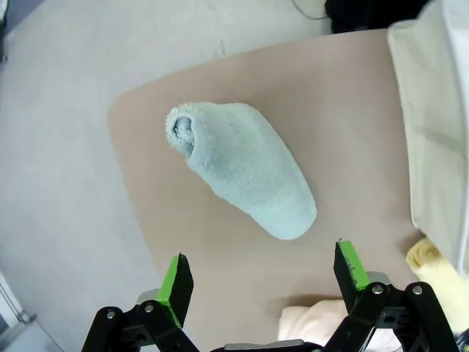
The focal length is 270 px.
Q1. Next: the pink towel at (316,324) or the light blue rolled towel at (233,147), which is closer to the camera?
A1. the light blue rolled towel

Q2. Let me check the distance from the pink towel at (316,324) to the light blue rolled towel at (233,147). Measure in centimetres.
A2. 31 centimetres

